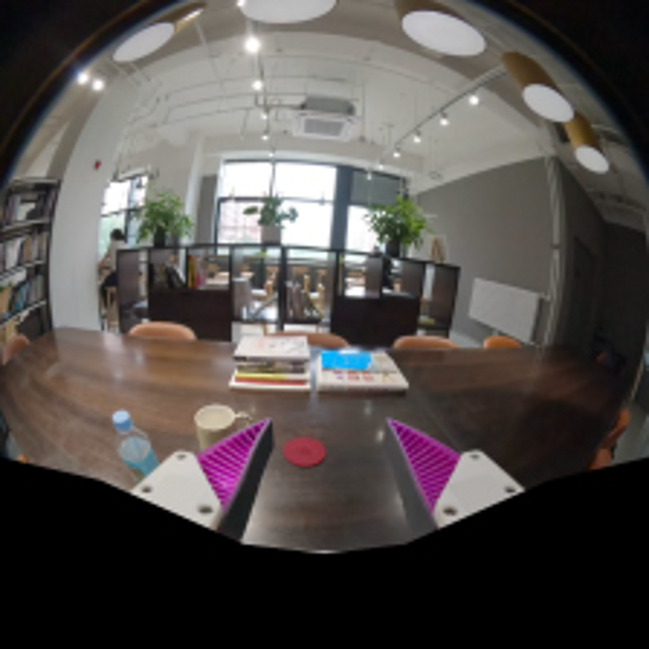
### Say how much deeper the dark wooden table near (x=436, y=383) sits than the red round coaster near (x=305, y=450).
33.3 cm

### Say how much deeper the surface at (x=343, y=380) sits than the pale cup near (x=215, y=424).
31.2 cm

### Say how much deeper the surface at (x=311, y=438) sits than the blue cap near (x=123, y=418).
27.4 cm

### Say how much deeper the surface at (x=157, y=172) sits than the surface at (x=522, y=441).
384.1 cm

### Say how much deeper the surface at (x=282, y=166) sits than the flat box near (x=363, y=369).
467.0 cm

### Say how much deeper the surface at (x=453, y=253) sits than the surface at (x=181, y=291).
271.6 cm

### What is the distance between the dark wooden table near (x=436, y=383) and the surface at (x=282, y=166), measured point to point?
646.9 cm

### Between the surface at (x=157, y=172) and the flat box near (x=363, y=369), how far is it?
673.1 cm

